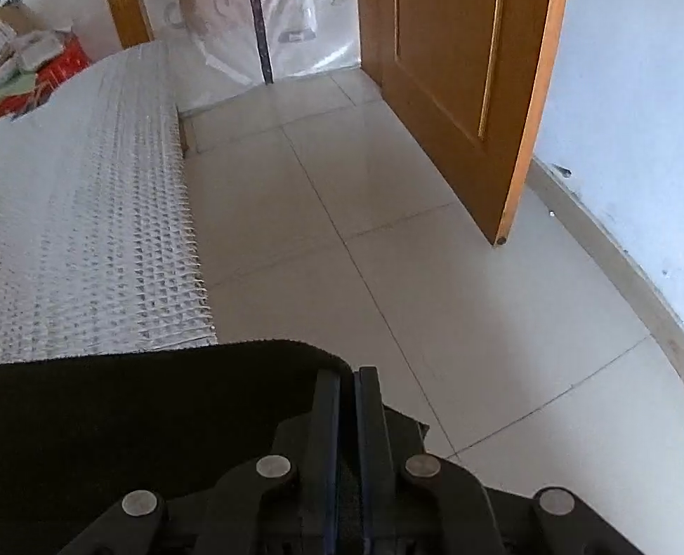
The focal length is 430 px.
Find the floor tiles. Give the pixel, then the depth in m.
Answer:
[423, 224], 1.090 m

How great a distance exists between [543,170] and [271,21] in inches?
43.62

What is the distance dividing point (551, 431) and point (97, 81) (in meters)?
0.92

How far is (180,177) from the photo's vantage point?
22.2cm

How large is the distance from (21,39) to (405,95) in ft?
3.77

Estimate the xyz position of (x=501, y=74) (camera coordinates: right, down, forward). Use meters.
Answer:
(0.324, -0.413, 0.764)

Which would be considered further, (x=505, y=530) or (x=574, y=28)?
(x=574, y=28)

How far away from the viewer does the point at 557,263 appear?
0.98 m

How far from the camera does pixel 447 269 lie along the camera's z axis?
99.9 centimetres

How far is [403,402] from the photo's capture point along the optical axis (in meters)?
0.82

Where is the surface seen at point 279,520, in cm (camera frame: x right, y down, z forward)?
(-1.1, 4.3, 6.6)

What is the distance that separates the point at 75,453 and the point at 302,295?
0.86m

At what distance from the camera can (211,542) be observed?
55 millimetres

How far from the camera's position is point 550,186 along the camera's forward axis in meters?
1.06

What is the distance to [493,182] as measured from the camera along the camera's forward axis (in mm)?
938

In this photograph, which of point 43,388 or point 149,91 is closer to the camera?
point 43,388

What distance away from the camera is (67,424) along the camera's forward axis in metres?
0.12

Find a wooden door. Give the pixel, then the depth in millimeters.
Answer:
(463, 7), 791 millimeters

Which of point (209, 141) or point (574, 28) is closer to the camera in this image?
point (574, 28)
